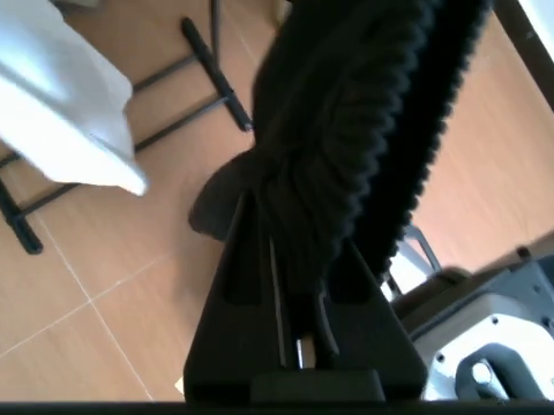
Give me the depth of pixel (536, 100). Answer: About 136.3 cm
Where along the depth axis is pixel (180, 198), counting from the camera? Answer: About 117.1 cm
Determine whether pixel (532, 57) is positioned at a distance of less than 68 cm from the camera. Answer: No
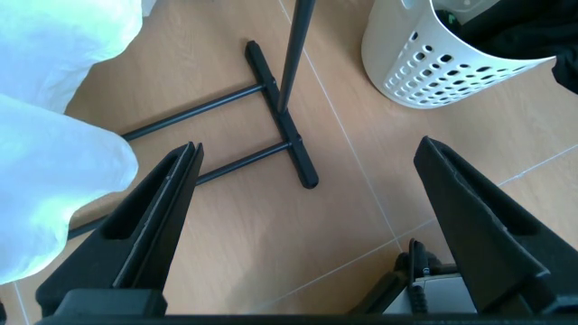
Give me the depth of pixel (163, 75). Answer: About 75.7 cm
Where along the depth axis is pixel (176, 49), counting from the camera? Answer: About 77.1 cm
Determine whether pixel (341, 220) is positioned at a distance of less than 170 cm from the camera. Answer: Yes
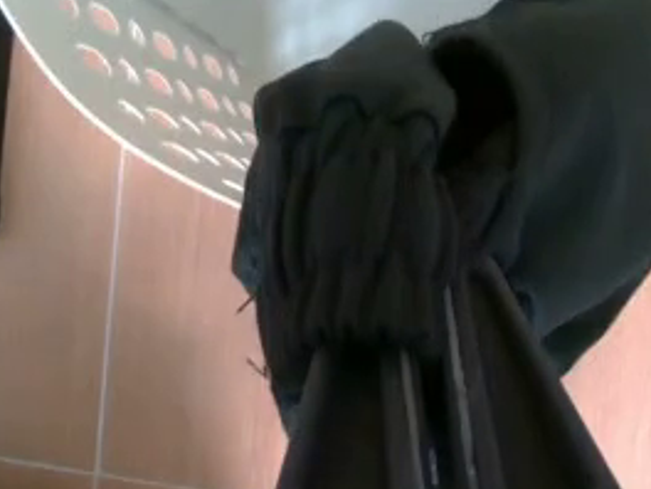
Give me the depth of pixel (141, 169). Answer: About 72.0 cm
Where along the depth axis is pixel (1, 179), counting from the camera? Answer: About 75.1 cm
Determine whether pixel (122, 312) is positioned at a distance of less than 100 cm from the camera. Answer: Yes
